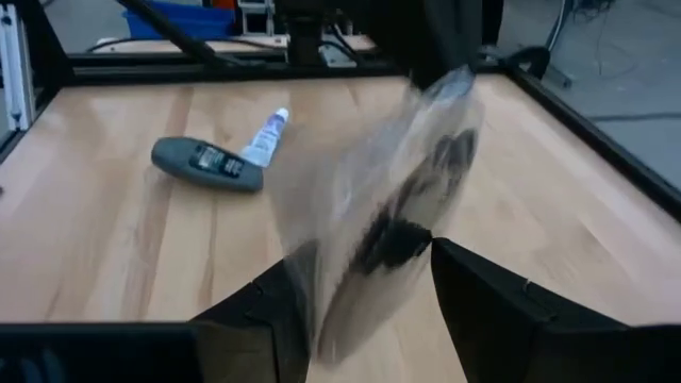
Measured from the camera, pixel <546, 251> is 33 centimeters away.
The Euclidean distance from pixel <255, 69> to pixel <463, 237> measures 40 centimeters.
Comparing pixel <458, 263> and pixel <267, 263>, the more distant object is pixel <267, 263>.
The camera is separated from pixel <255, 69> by 54 centimeters.
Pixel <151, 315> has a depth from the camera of 26 centimeters.
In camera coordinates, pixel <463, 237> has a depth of 34 centimeters.
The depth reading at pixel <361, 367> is 24 centimeters.
